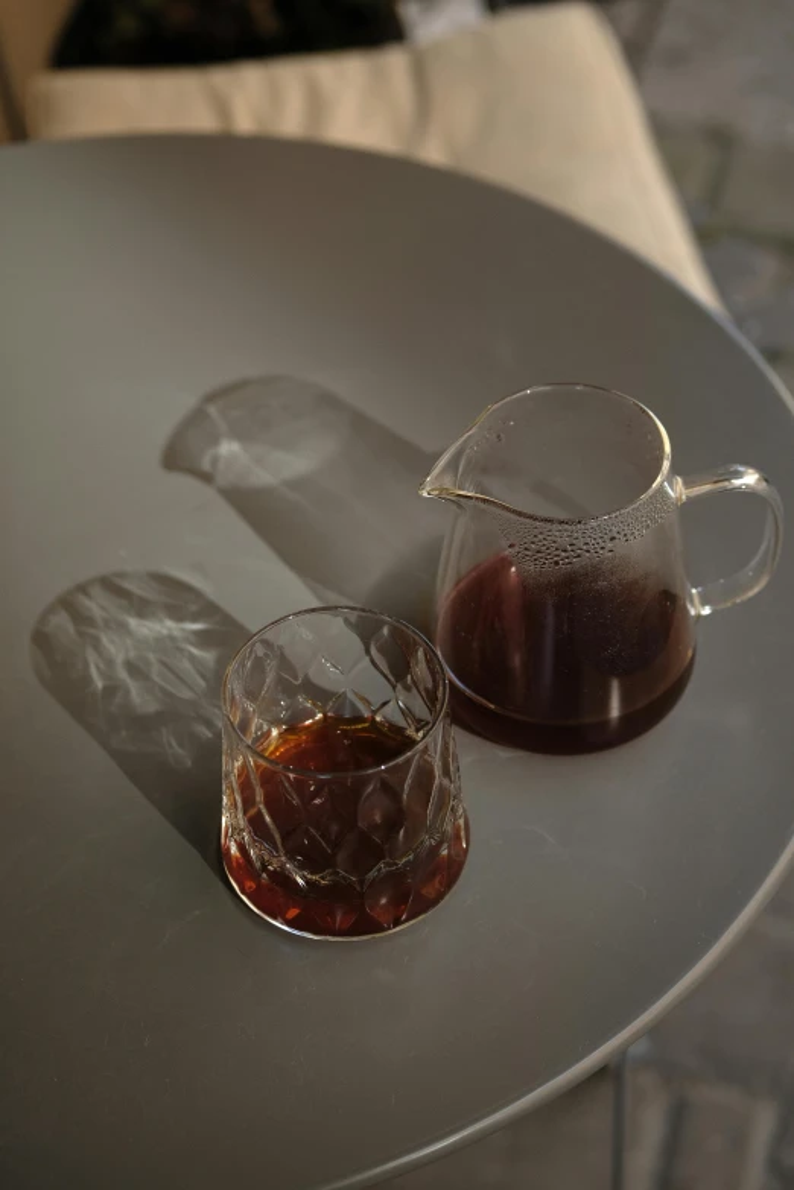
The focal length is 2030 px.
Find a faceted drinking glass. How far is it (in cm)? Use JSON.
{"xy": [341, 775], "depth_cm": 66.0}
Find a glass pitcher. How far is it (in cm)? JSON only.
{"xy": [575, 570], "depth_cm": 71.2}
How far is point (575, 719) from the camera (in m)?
0.740
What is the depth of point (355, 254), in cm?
99.6
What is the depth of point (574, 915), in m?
0.709
